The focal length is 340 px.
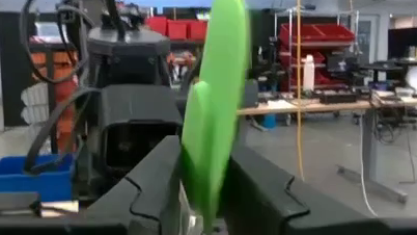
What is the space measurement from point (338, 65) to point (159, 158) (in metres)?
4.046

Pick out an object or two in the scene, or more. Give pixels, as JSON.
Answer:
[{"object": "green utensil", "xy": [216, 89]}]

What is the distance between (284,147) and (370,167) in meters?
0.967

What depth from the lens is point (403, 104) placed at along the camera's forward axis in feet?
8.550

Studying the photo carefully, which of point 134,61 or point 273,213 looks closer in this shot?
point 273,213

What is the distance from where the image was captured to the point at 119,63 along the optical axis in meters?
0.236

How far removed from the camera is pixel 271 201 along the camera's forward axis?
69 millimetres

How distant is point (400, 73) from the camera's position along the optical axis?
429.6cm

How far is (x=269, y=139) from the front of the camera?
4132mm

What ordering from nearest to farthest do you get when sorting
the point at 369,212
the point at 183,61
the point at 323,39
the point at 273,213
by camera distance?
the point at 273,213 < the point at 183,61 < the point at 369,212 < the point at 323,39

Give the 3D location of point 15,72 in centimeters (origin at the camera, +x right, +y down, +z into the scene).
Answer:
(-247.5, -57.1, 398.3)

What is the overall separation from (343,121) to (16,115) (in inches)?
179.06

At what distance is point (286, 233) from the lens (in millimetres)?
63

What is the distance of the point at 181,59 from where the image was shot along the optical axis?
214.4 cm

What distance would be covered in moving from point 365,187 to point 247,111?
140.3 cm

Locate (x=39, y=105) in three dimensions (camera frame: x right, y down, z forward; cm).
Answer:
(-132.6, -9.0, 249.5)

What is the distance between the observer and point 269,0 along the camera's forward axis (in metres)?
5.134

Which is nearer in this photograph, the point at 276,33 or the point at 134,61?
the point at 134,61
